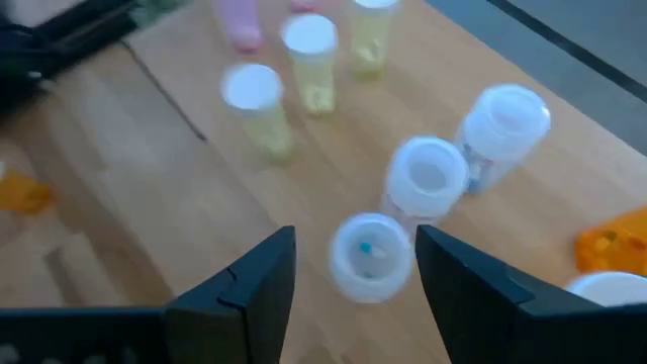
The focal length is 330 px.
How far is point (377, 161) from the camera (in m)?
0.204
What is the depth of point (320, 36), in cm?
16.5
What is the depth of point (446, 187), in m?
0.133
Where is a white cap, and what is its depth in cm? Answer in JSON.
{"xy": [371, 251], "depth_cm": 12.8}
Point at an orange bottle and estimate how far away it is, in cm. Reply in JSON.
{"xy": [610, 244], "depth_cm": 17.4}
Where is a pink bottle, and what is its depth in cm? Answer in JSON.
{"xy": [246, 18], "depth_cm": 21.9}
